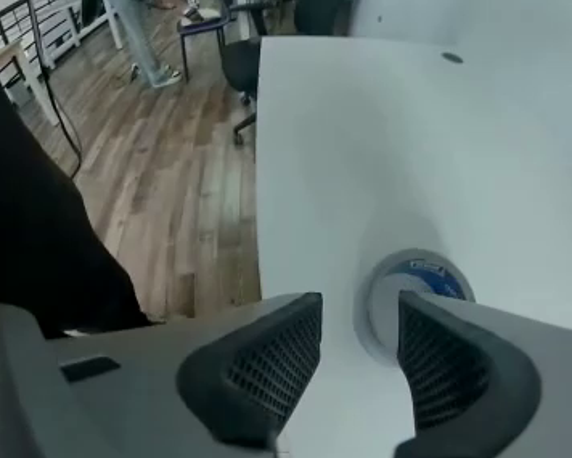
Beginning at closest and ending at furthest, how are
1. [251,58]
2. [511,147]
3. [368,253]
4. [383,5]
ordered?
[368,253] → [511,147] → [383,5] → [251,58]

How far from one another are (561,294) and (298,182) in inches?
14.14

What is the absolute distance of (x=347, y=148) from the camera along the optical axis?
0.306 meters

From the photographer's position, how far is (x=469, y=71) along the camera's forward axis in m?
0.407

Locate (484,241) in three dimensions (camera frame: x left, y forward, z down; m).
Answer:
(-0.225, 0.224, 0.026)

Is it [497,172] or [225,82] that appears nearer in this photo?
[497,172]

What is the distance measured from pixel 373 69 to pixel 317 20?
32.02 inches

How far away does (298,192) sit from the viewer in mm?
282

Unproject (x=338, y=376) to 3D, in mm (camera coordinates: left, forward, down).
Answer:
(-36, 195, 126)

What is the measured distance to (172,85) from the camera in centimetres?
172.5

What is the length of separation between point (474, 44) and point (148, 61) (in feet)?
7.117

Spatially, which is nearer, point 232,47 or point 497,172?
point 497,172

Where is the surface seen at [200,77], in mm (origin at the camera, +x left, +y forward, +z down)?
(755, 1752, -1142)

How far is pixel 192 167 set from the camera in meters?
1.309

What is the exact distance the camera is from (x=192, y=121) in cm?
149.4

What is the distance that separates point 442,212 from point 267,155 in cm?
23.3

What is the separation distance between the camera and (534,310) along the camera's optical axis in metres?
0.179

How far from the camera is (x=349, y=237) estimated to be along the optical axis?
25.0 centimetres

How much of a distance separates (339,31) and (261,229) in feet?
3.830

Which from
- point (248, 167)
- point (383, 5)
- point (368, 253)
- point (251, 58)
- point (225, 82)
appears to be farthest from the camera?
point (225, 82)

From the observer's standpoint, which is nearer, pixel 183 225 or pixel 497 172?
pixel 497 172

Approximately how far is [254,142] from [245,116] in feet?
0.860

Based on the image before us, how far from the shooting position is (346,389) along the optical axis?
19.0cm
